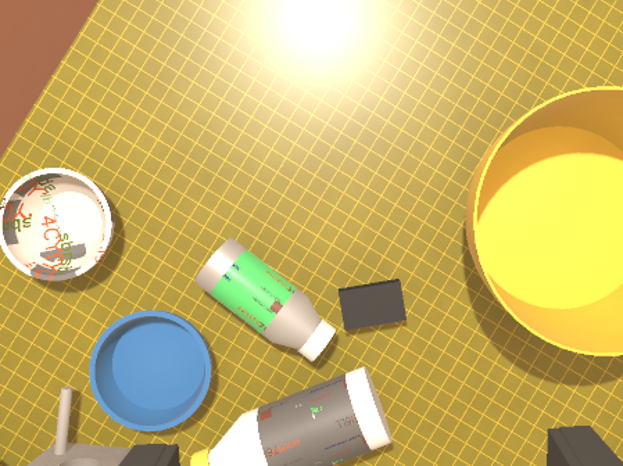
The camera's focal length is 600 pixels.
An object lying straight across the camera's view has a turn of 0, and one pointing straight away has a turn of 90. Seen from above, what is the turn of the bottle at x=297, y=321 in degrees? 38
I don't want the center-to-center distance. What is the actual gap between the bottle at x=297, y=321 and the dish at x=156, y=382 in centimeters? 3
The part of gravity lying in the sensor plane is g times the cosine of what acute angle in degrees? 85
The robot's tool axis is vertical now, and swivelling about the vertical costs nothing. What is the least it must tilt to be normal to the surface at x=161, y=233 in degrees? 0
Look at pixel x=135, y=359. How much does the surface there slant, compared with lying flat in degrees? 0
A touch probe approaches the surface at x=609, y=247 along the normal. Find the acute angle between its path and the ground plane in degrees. 90
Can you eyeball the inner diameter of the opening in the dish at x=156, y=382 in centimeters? 8
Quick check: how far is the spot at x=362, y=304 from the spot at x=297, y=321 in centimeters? 5
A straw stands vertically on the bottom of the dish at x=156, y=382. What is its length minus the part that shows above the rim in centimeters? 2
